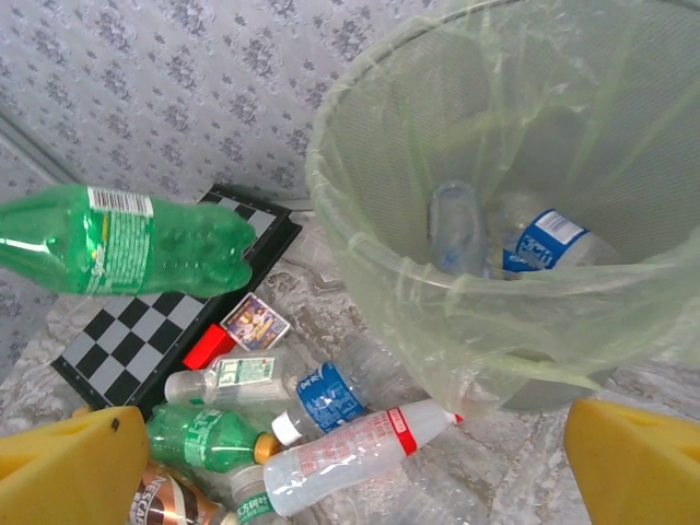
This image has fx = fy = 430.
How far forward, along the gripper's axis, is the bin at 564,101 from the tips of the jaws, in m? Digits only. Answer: 0.313
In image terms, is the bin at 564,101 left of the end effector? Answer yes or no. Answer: No
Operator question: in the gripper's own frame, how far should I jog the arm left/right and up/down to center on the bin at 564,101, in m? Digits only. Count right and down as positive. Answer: (0.181, -0.043)
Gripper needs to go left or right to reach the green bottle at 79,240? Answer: left
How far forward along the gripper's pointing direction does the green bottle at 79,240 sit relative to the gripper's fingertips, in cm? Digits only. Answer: 12.1
